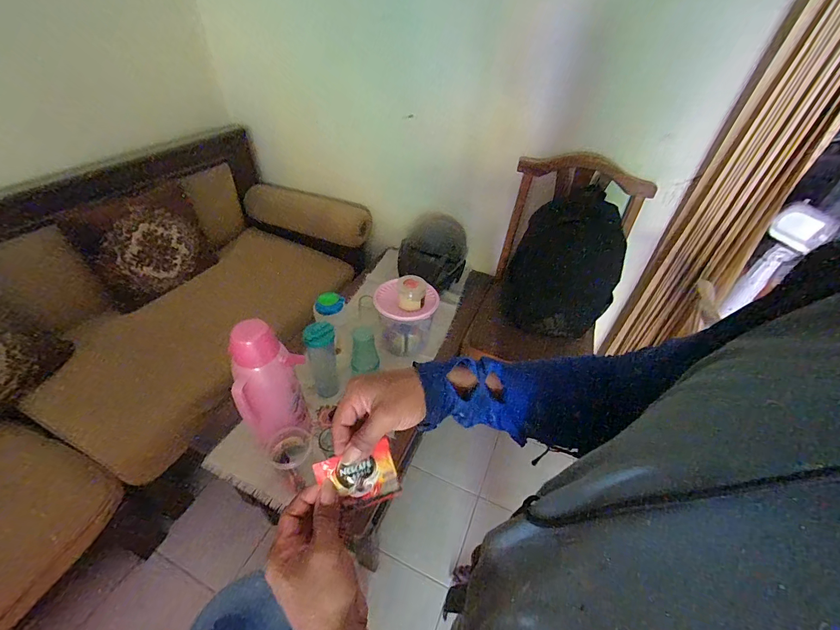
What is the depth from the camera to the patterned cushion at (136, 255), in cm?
130.1
